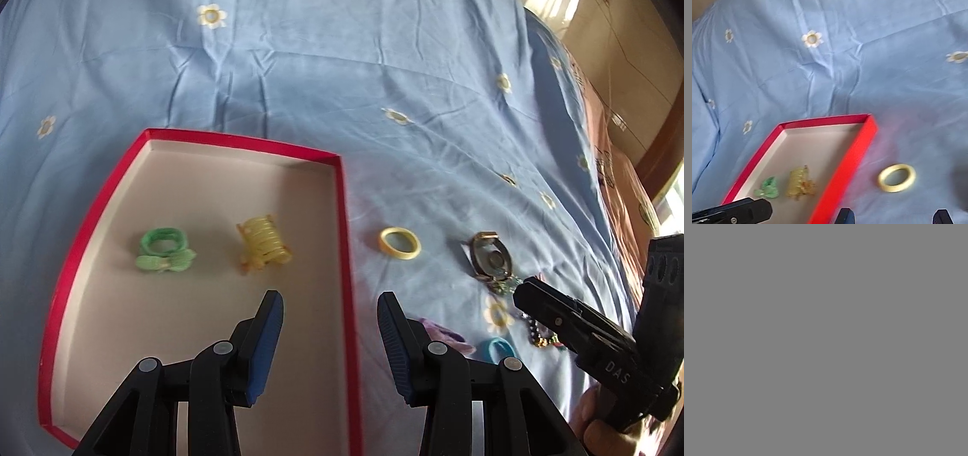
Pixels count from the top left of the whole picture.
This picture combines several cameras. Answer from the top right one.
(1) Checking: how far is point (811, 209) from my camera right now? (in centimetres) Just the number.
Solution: 25.7
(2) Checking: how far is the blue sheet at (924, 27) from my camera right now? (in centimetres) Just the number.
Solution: 40.0
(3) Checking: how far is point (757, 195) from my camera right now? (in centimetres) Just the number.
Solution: 32.1
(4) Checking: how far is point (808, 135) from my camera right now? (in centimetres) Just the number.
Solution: 40.0
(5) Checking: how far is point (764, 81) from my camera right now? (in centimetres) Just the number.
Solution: 63.5
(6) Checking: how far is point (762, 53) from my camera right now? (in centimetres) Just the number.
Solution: 61.5
